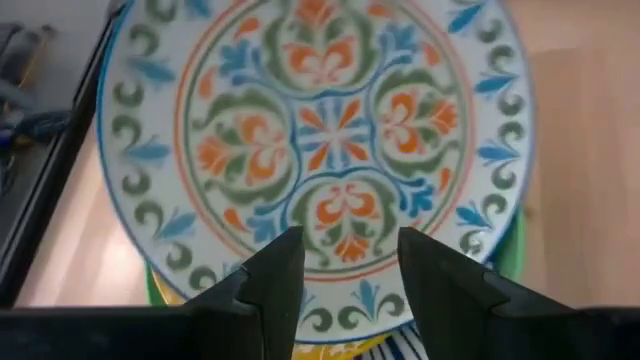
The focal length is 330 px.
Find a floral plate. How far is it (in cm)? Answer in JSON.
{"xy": [320, 140], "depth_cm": 16.6}
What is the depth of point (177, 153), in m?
0.152
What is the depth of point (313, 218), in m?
0.169
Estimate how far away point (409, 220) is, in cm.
17.6
